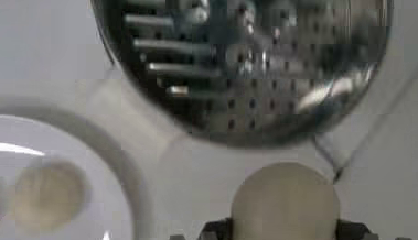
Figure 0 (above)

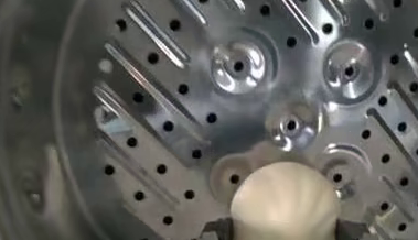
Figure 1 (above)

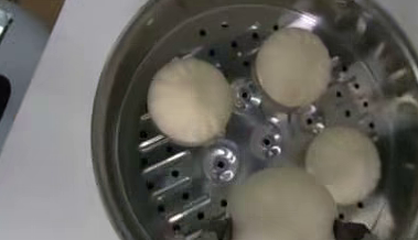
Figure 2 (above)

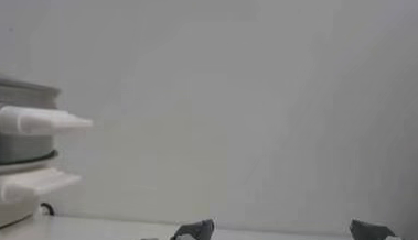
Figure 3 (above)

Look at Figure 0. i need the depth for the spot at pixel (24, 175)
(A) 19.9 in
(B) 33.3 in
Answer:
(A)
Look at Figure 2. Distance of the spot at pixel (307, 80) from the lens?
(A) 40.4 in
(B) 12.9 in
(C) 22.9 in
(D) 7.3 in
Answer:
(B)
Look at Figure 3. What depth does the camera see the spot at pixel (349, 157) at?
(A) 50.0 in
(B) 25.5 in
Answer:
(B)
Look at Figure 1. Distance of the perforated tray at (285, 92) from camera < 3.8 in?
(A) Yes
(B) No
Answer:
(B)
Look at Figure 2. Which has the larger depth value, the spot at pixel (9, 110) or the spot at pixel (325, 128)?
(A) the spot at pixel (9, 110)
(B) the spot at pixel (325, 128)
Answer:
(A)
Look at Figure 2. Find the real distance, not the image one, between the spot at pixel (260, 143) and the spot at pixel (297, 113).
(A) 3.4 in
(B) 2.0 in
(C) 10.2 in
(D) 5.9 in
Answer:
(B)
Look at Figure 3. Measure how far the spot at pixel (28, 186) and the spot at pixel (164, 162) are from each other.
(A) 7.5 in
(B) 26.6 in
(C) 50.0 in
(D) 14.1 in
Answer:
(D)
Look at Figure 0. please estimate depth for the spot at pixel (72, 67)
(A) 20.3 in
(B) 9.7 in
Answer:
(A)
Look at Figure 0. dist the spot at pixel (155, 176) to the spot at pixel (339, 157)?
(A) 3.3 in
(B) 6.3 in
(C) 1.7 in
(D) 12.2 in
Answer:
(D)
